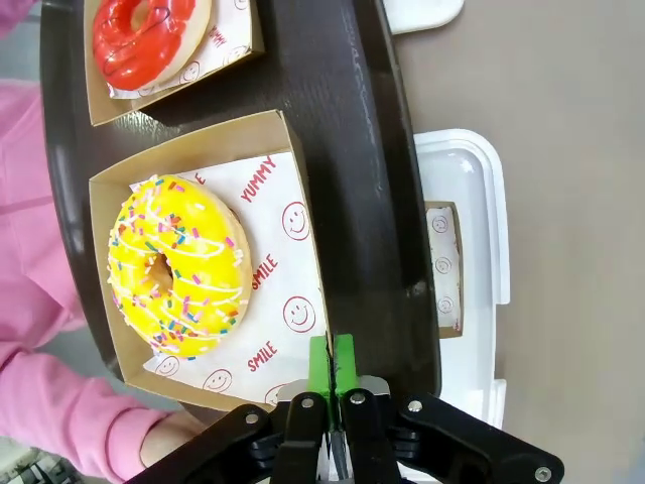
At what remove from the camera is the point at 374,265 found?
0.187 m

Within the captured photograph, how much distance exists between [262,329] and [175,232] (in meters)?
0.068

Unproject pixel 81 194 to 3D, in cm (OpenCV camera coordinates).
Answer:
(-20.9, -4.6, 26.6)

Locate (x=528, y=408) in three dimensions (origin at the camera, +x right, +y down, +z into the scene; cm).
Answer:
(26.5, 20.8, 38.4)

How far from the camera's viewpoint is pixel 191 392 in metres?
0.201

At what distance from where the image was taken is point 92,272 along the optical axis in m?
0.286

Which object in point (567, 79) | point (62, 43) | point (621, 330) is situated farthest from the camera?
point (621, 330)

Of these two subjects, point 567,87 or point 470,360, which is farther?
point 470,360

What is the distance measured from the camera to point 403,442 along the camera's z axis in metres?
0.093

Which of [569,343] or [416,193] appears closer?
[416,193]

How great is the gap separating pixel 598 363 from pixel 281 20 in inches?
18.87

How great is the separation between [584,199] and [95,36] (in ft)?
1.467

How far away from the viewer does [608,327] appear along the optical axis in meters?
0.327

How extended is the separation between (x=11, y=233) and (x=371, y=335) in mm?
427

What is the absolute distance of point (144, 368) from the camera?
0.221 m

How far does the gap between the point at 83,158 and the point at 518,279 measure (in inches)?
17.34

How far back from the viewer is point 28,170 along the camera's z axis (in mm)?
334

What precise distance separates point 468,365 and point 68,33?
541mm

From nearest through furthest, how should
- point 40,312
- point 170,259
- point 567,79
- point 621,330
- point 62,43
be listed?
1. point 170,259
2. point 62,43
3. point 567,79
4. point 621,330
5. point 40,312

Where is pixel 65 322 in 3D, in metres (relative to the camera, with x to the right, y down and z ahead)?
(-0.372, 0.109, 0.426)

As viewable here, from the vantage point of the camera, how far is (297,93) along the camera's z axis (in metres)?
0.180

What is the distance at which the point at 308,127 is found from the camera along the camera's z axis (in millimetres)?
182
